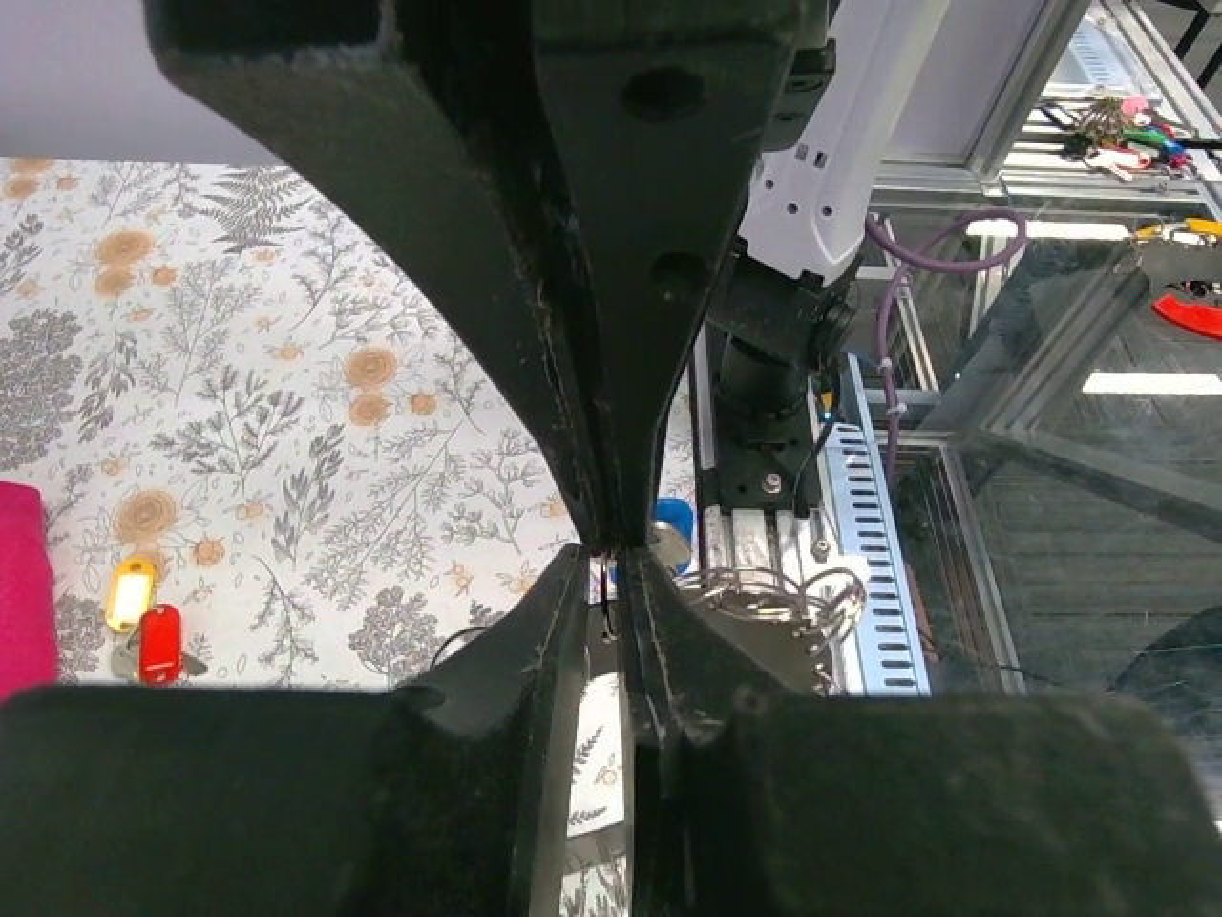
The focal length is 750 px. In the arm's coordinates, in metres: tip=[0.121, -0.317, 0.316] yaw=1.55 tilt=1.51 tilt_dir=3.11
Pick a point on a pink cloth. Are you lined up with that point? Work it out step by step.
Pink cloth: pixel (35, 621)
Spot straight below the gripper: (596, 561)
Gap right in the picture ~ -0.326 m
Gap up in the picture ~ 0.112 m, ignoring height (the point only appears below the landing spot because of the viewpoint)
Picture right, in the arm's axes = (cos(yaw), sin(yaw)) = (cos(1.55), sin(1.55)) = (0.021, 1.000)
Picture up, in the arm's axes = (-sin(yaw), cos(yaw)) = (-1.000, 0.021)
Move = gap right * picture right + gap up * picture up = -0.326 * (0.021, 1.000) + 0.112 * (-1.000, 0.021) = (-0.119, -0.324) m
Target = tip + move = (0.121, -0.317) + (-0.119, -0.324) = (0.002, -0.641) m
Distance to move = sqrt((-0.119)**2 + (-0.324)**2) = 0.345 m
Lined up (within 0.02 m)? 0.345 >= 0.02, so no
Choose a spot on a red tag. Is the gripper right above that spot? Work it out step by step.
Red tag: pixel (163, 621)
Spot straight below the gripper: (596, 561)
Gap right in the picture ~ -0.254 m
Gap up in the picture ~ 0.114 m, ignoring height (the point only appears below the landing spot because of the viewpoint)
Picture right, in the arm's axes = (cos(yaw), sin(yaw)) = (cos(1.55), sin(1.55)) = (0.021, 1.000)
Picture up, in the arm's axes = (-sin(yaw), cos(yaw)) = (-1.000, 0.021)
Move = gap right * picture right + gap up * picture up = -0.254 * (0.021, 1.000) + 0.114 * (-1.000, 0.021) = (-0.119, -0.252) m
Target = tip + move = (0.121, -0.317) + (-0.119, -0.252) = (0.002, -0.569) m
Distance to move = sqrt((-0.119)**2 + (-0.252)**2) = 0.279 m
Lined up (within 0.02 m)? 0.279 >= 0.02, so no
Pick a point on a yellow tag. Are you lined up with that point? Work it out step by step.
Yellow tag: pixel (134, 583)
Spot straight below the gripper: (596, 561)
Gap right in the picture ~ -0.282 m
Gap up in the picture ~ 0.140 m, ignoring height (the point only appears below the landing spot because of the viewpoint)
Picture right, in the arm's axes = (cos(yaw), sin(yaw)) = (cos(1.55), sin(1.55)) = (0.021, 1.000)
Picture up, in the arm's axes = (-sin(yaw), cos(yaw)) = (-1.000, 0.021)
Move = gap right * picture right + gap up * picture up = -0.282 * (0.021, 1.000) + 0.140 * (-1.000, 0.021) = (-0.146, -0.279) m
Target = tip + move = (0.121, -0.317) + (-0.146, -0.279) = (-0.025, -0.596) m
Distance to move = sqrt((-0.146)**2 + (-0.279)**2) = 0.315 m
Lined up (within 0.02 m)? 0.315 >= 0.02, so no
